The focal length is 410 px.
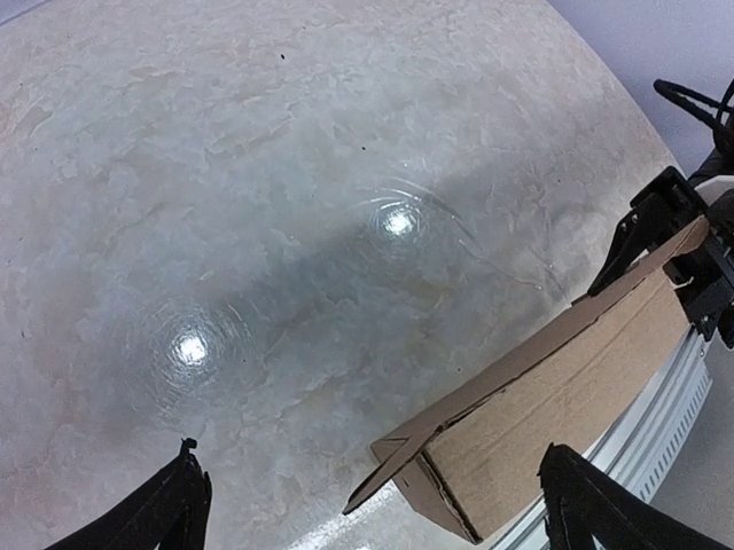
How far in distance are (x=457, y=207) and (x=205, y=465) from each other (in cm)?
28.2

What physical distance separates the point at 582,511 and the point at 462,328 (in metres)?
0.240

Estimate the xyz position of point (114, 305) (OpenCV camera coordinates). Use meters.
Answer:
(-0.174, 0.020, 0.240)

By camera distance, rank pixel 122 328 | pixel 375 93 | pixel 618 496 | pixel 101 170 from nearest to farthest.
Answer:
pixel 618 496 < pixel 122 328 < pixel 101 170 < pixel 375 93

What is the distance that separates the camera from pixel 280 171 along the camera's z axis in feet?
1.002

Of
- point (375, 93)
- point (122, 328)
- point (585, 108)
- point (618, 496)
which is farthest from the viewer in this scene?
point (585, 108)

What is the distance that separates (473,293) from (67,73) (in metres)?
0.424

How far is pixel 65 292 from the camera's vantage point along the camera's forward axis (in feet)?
0.754

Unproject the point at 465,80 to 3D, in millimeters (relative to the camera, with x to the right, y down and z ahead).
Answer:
(107, -215, 403)

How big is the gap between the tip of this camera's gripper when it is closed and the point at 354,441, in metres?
0.178

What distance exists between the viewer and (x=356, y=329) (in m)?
0.285

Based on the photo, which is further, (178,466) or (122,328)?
(122,328)

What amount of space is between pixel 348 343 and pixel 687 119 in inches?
26.74

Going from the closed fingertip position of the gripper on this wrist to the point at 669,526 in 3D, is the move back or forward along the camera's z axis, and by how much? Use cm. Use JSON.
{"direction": "back", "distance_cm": 4.5}

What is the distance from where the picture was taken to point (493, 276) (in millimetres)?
333

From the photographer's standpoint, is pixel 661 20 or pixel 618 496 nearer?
pixel 618 496

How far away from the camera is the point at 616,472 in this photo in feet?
1.019

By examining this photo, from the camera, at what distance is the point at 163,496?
72 millimetres

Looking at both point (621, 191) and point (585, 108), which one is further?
point (585, 108)

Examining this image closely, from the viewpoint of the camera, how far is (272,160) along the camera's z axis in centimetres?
30.6

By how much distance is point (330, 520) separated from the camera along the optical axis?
0.238 meters

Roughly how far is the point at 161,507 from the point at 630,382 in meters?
0.198

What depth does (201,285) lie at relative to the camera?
26.2 centimetres

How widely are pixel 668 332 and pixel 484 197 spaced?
213 mm

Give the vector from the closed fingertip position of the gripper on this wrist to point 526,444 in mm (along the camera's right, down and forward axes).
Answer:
(64, 18, 53)

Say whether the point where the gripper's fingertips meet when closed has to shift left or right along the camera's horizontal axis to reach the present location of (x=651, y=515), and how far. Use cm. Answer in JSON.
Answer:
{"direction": "right", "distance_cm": 5.3}

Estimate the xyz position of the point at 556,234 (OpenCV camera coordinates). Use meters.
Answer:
(0.187, -0.041, 0.372)
